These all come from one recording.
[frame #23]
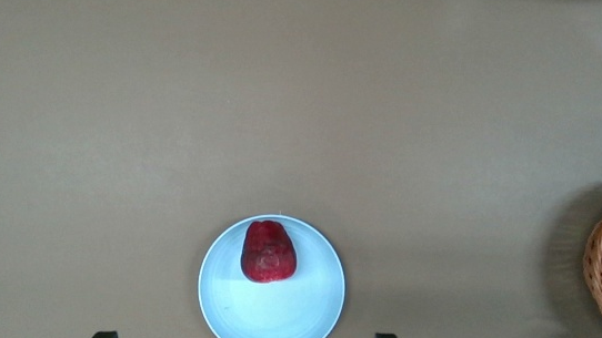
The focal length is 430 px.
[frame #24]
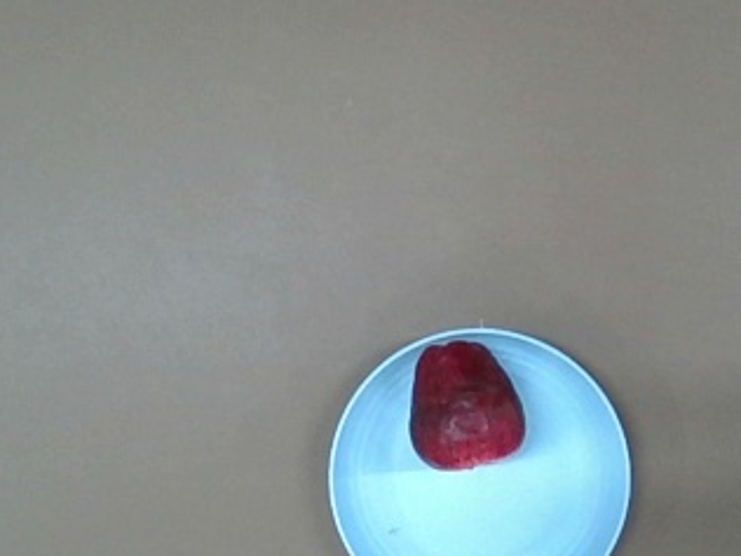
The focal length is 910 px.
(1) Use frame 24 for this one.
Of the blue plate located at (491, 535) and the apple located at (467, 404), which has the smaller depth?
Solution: apple
